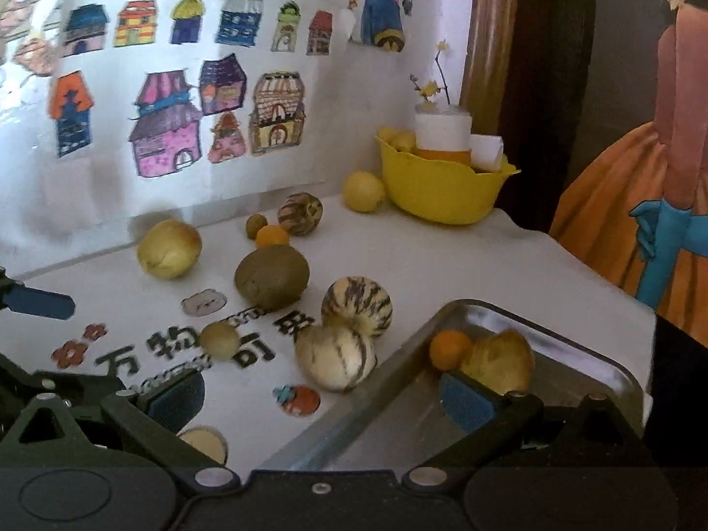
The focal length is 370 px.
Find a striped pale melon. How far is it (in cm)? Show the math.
Pixel: (354, 301)
Edge pixels: (324, 295), (392, 313)
Apparent size = sqrt((392 - 324)**2 + (313 - 295)**2) = 70 px
True size ~ 5.1 cm
Depth = focal length * true size / apparent size = 370 * 5.1 / 70 = 27.0 cm
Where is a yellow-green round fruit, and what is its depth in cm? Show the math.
Pixel: (365, 191)
Edge pixels: (350, 209), (375, 175)
Apparent size = sqrt((375 - 350)**2 + (209 - 175)**2) = 42 px
True size ~ 5.8 cm
Depth = focal length * true size / apparent size = 370 * 5.8 / 42 = 51.1 cm
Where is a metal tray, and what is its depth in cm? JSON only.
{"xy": [392, 420], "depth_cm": 22.4}
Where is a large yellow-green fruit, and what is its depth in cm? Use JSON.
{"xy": [167, 253], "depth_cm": 29.9}
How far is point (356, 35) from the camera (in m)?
0.42
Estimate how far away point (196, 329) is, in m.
0.28
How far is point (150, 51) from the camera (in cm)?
27.1
